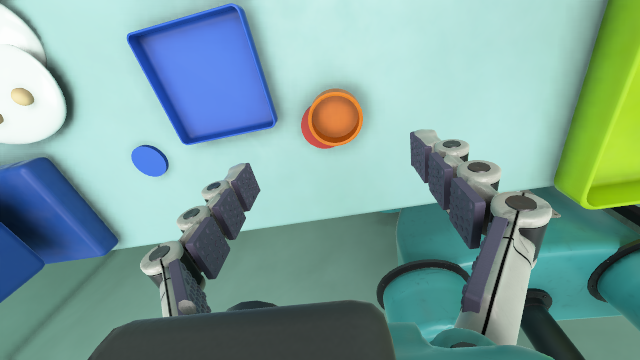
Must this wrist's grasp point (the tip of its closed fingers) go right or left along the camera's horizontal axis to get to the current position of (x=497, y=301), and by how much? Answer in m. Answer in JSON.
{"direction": "right", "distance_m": 0.035}

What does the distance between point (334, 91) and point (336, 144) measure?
0.253 feet

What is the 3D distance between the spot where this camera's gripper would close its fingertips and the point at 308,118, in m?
0.224

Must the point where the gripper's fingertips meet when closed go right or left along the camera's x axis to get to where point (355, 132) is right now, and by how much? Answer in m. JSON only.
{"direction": "right", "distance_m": 0.047}

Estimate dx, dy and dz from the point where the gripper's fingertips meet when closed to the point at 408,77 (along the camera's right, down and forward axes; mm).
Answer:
(123, -142, 205)

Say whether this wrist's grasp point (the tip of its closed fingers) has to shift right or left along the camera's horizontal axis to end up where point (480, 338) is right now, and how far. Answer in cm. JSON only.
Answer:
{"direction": "right", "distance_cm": 2.6}

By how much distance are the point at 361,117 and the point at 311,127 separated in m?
0.074

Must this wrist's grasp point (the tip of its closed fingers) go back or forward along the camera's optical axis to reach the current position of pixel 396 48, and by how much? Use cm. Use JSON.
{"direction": "forward", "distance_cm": 18.7}

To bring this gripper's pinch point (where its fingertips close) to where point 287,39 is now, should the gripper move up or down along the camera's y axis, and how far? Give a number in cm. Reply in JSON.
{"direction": "up", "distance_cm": 18.6}

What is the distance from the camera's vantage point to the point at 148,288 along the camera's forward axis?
114.9cm

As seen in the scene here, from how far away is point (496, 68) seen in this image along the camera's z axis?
1.128 ft

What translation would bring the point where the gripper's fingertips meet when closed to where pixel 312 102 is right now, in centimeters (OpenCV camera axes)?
(-1.7, -11.3, 22.9)

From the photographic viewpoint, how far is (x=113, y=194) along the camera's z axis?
1.592 feet

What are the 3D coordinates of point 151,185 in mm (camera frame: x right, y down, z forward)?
(-324, 11, 470)

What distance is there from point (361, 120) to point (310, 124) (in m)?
0.074

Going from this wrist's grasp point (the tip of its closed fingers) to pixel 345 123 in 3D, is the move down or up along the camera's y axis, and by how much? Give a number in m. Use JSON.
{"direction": "up", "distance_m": 0.082}

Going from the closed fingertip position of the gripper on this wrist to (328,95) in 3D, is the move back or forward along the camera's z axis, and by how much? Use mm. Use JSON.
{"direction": "forward", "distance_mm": 188}

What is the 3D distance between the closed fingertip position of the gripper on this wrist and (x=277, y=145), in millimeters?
284

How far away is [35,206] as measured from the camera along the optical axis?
17.46 inches

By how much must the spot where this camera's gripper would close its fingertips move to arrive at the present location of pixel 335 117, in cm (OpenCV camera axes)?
(1.8, -9.0, 22.8)
